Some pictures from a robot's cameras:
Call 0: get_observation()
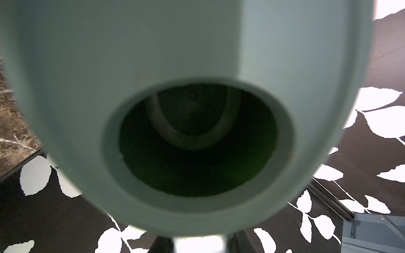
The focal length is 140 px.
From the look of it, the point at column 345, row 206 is 0.570 meters from the camera.
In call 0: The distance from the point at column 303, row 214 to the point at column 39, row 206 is 0.829 meters.
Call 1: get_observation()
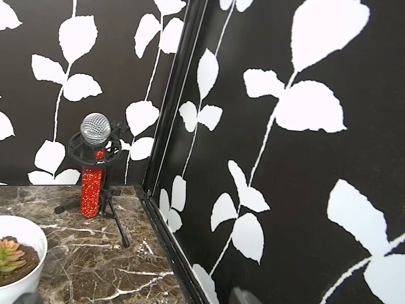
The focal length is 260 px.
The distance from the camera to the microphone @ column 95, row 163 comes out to 0.420 meters.
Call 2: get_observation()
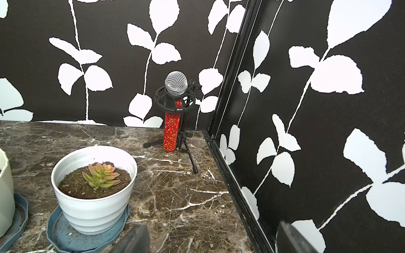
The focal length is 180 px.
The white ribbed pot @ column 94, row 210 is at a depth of 0.296 meters.
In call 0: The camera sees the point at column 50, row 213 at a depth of 0.353 meters.
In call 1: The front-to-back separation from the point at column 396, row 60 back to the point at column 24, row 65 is 0.134 meters.
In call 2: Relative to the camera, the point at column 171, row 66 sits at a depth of 0.614 meters.
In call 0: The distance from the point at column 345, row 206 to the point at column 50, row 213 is 0.990 meters.
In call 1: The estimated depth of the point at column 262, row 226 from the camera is 0.491 meters.
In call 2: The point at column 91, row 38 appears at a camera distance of 0.513 meters.
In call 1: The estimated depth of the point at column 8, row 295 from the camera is 0.269 meters.
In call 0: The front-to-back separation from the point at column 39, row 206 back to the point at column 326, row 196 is 0.225 meters.
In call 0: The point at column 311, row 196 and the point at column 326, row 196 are 0.054 meters apart.
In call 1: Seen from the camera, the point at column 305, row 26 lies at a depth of 0.440 meters.
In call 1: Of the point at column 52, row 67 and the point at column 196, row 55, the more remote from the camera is the point at column 196, row 55.
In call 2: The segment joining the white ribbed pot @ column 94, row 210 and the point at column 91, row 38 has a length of 0.434 meters.
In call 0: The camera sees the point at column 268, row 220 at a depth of 0.496 meters.
